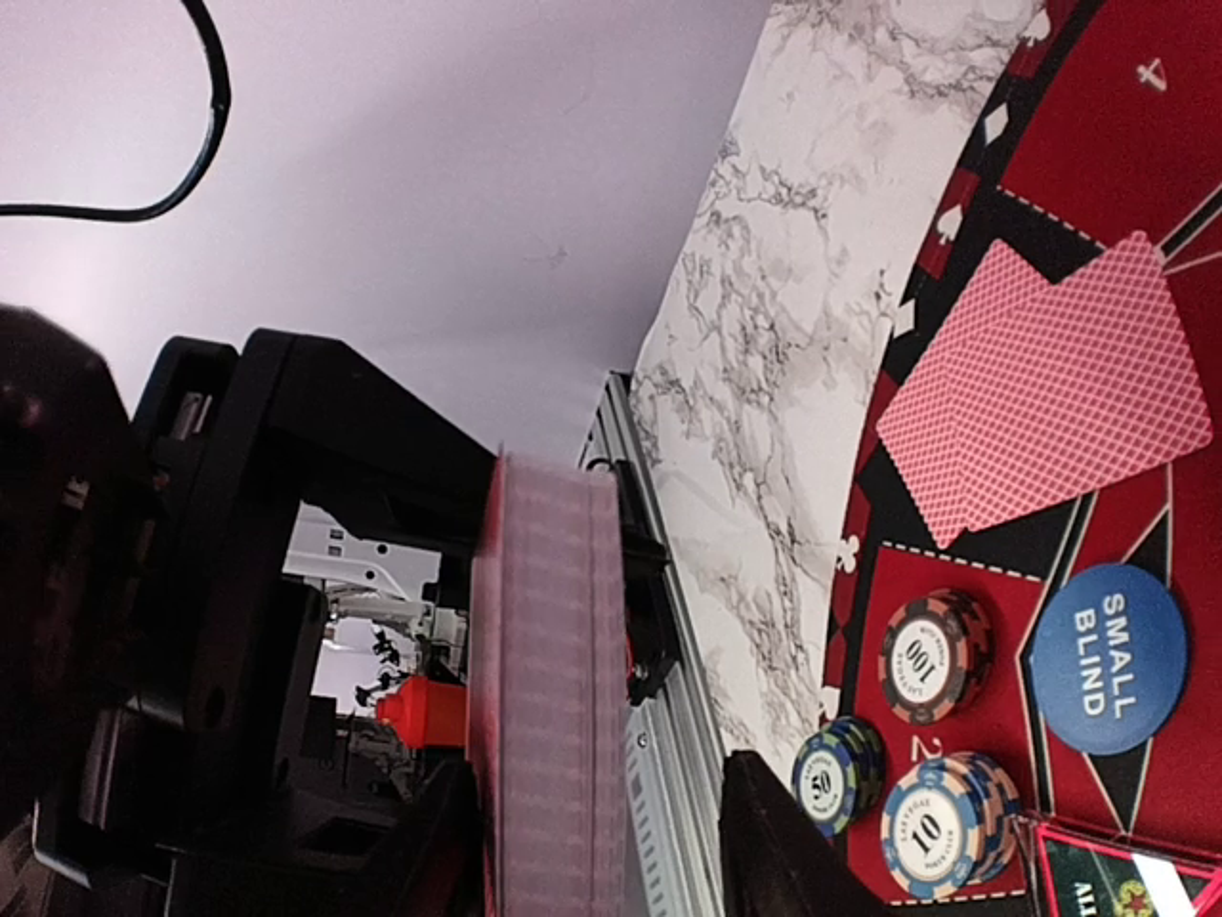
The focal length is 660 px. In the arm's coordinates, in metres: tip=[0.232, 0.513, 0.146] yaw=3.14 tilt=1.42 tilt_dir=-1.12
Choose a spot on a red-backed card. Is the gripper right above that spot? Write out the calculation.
Red-backed card: pixel (1083, 386)
Spot straight below the gripper: (602, 787)
Gap right in the image ≈ 0.041 m
Gap up in the image ≈ 0.088 m
Image right, in the arm's axes = (cos(yaw), sin(yaw)) = (cos(3.14), sin(3.14)) = (-1.000, 0.002)
Image up, in the arm's axes = (-sin(yaw), cos(yaw)) = (-0.002, -1.000)
Move = gap right × image right + gap up × image up = 0.041 × (-1.000, 0.002) + 0.088 × (-0.002, -1.000) = (-0.041, -0.088) m
Target = tip + move = (0.232, 0.513) + (-0.041, -0.088) = (0.191, 0.425) m
Length of the move = √((-0.041)² + (-0.088)²) = 0.097 m
Lined up (within 0.02 m)? 0.097 ≥ 0.02, so no
